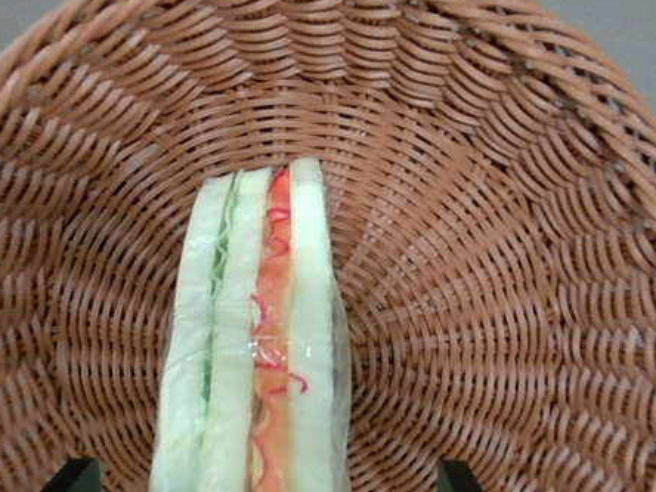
Q: How far back from the lens is point column 266, row 279? No need to be exact. Tell me briefly.
A: I'd say 176 mm.
Q: how much further is the basket at column 503, row 220 than the sandwich at column 260, row 367 from the cam
No need to be exact. Tell me briefly.
A: 70 mm more distance.
Q: Work out how far point column 272, row 18 is from the camera's viewpoint. No need to be exact. Tell me briefly.
A: 201 mm from the camera.
Q: Distance of point column 476, row 417 from the lens? No need to be exact. Tell me briefly.
A: Roughly 240 mm from the viewpoint.
Q: Determine whether point column 302, row 324 is positioned farther from the camera than point column 446, row 274. Write 1 for yes and 0 for no.
A: 0
Q: For this image, determine the depth of point column 31, row 300. No need to be exact. Tell me briefly.
A: Roughly 234 mm from the viewpoint.
